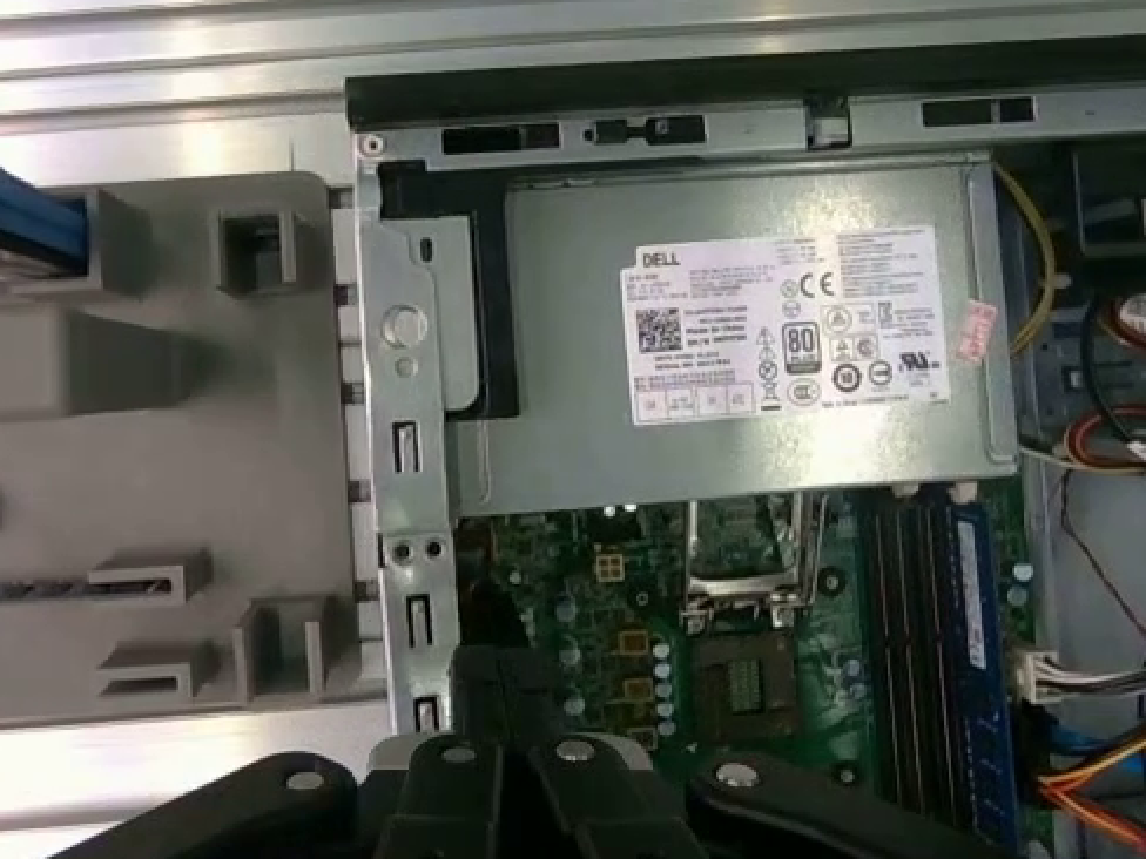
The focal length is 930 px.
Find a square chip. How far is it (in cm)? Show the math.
Position in the image: (745, 686)
Opposite edges: (696, 691), (797, 684)
Size in the image = √((797 - 696)² + (691 - 684)²) = 101 px
Real size ≈ 3.9 cm
Depth = focal length · real size / size in the image = 930 · 3.9 / 101 = 35.9 cm
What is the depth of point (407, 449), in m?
0.21
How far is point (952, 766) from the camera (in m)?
0.35
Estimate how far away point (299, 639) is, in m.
0.35
